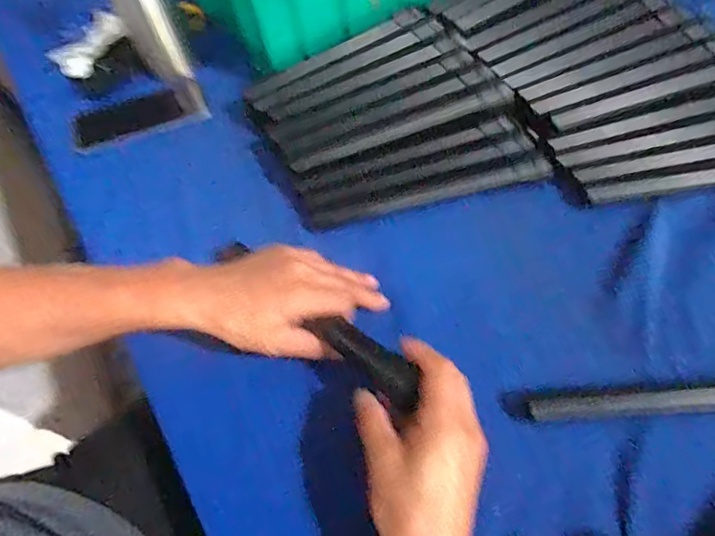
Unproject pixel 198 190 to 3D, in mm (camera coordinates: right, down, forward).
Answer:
(-179, -89, 581)

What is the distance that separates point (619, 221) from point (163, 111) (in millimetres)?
562

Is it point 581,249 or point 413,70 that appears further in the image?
point 413,70

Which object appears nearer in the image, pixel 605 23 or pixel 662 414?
pixel 662 414

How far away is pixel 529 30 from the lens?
0.602m

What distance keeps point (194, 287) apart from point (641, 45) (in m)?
0.557

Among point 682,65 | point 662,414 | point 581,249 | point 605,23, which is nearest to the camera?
point 662,414

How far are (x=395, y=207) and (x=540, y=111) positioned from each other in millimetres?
195

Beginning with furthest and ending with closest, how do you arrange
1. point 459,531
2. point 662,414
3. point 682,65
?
point 682,65, point 662,414, point 459,531

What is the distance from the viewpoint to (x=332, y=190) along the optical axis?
1.734ft

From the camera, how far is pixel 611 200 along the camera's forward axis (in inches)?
19.01

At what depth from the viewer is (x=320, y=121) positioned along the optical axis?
22.01 inches

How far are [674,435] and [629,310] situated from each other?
112 mm

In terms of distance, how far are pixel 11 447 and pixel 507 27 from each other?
90.0 cm

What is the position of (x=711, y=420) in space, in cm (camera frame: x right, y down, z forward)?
(26.4, 11.4, 35.4)

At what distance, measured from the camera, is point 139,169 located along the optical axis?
613mm

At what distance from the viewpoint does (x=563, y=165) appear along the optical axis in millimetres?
506

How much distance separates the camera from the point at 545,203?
0.492 m

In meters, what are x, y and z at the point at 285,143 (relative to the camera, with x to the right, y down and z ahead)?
(-0.078, -0.138, 0.557)

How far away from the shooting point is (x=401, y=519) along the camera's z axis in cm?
29.6

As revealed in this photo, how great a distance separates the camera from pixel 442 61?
569mm

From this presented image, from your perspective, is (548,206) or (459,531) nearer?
(459,531)

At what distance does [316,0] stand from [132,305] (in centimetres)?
41.1
